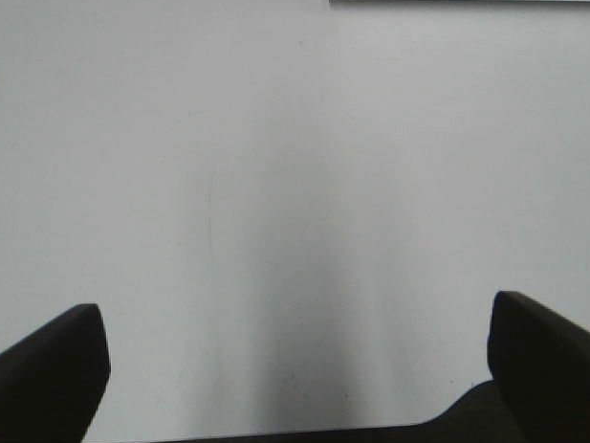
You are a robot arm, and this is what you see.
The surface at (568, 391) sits 3.6 inches from the camera.
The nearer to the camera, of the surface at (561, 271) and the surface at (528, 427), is the surface at (528, 427).
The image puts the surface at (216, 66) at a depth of 15.4 inches.
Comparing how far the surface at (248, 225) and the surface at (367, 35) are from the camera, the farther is the surface at (367, 35).
